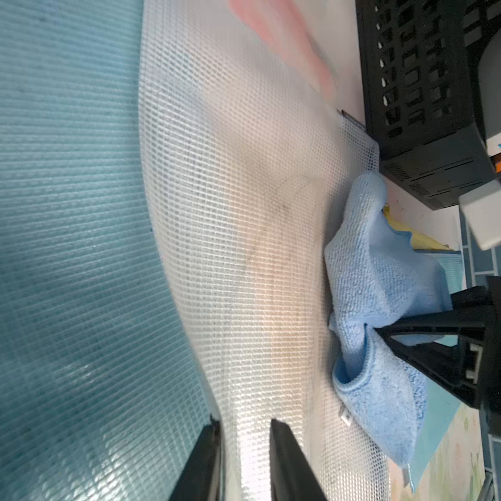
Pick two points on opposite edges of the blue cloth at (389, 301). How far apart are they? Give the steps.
Physical span ~ 21.6 cm
Edges: (381, 177), (400, 466)
Span in the image = sqrt((400 - 381)**2 + (466 - 177)**2) = 290 px
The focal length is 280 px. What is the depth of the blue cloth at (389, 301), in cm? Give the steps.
Distance from the camera = focal length * physical span / span in the image = 280 * 21.6 / 290 = 20.9 cm
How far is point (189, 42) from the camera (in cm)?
14.2
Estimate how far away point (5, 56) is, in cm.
9.2
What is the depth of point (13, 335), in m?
0.089
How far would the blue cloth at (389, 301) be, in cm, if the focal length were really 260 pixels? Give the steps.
Distance from the camera = focal length * physical span / span in the image = 260 * 21.6 / 290 = 19.4 cm
